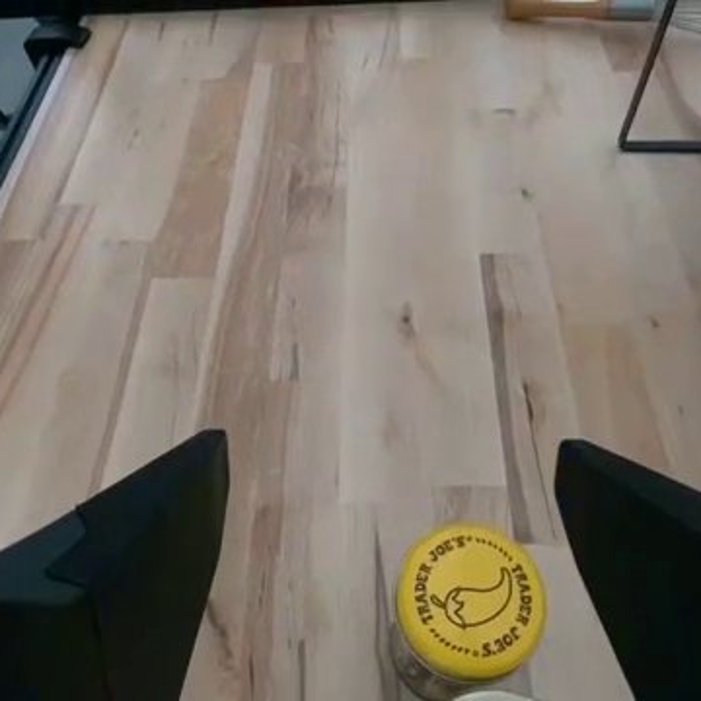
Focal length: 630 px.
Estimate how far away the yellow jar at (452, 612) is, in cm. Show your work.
Real span ≈ 4.7 cm
Edge pixels: (398, 612), (546, 612)
Apparent span = 546 − 398 = 148 px
Distance = focal length × real span / apparent span = 630 × 4.7 / 148 = 20.0 cm
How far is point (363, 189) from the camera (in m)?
0.47
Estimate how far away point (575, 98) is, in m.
0.51
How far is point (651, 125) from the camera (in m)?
0.49
